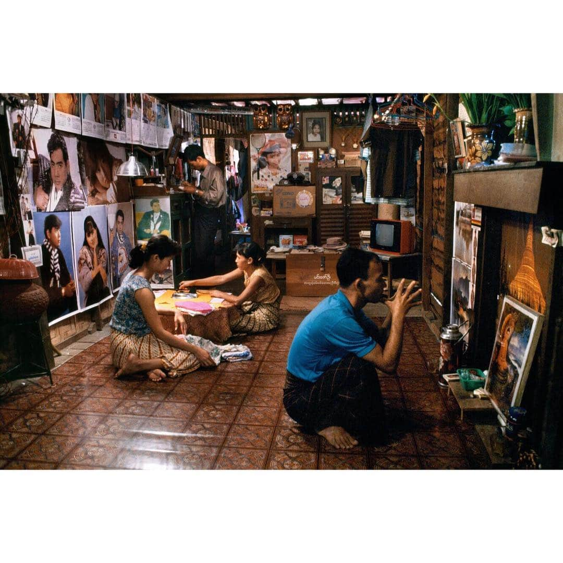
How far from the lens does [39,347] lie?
4223mm

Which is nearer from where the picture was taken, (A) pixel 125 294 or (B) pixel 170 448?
(B) pixel 170 448

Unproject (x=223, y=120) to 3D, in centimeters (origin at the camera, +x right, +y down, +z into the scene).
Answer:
(-110, -308, 942)

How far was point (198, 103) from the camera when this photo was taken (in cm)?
862

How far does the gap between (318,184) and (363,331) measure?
6196 millimetres

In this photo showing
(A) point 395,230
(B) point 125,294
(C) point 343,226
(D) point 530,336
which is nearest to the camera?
(D) point 530,336

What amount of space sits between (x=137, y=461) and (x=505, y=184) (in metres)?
2.55

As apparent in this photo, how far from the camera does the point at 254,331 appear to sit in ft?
17.6

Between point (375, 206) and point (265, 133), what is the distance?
2.41 meters

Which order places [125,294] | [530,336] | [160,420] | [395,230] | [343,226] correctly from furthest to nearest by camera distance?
[343,226] → [395,230] → [125,294] → [160,420] → [530,336]

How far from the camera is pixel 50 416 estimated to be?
3.49m

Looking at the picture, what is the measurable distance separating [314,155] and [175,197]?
299 centimetres

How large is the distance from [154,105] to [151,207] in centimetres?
155

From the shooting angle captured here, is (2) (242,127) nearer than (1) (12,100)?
No

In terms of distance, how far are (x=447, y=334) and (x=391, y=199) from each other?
11.5 ft

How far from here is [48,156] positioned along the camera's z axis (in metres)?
4.59

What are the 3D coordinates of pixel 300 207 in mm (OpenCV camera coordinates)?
(323, -1251, 8375)

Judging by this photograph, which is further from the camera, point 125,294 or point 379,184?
point 379,184

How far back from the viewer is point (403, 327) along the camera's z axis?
2830mm

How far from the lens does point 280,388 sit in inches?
153

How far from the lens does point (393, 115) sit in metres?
4.97

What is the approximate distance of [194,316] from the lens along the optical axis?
4.71m

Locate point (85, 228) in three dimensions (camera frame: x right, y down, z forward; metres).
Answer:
(-2.07, -0.56, 5.23)
